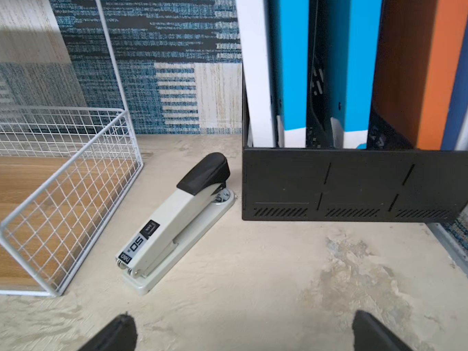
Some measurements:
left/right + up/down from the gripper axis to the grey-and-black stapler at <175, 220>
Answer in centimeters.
6.7 to the left, then 3.1 down

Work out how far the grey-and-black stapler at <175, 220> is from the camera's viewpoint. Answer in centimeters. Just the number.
22.3

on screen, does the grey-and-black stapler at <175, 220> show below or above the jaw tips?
above

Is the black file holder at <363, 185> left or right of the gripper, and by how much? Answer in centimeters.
12.8 to the right

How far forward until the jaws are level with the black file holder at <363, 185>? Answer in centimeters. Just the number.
16.6

